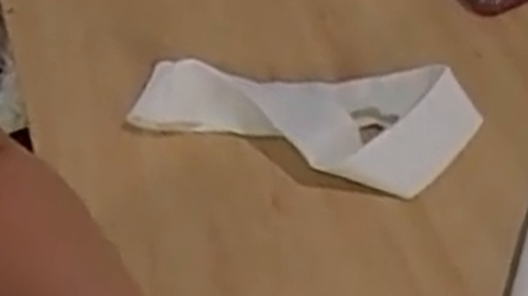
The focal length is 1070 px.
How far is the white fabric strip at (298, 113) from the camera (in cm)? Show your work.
Edge pixels: (126, 120), (482, 124)
Real size ~ 19.5 cm
Size in pixels = sqrt((482 - 126)**2 + (124 - 120)**2) = 356 px
Distance from the camera = focal length * real size / size in pixels = 1070 * 19.5 / 356 = 58.6 cm
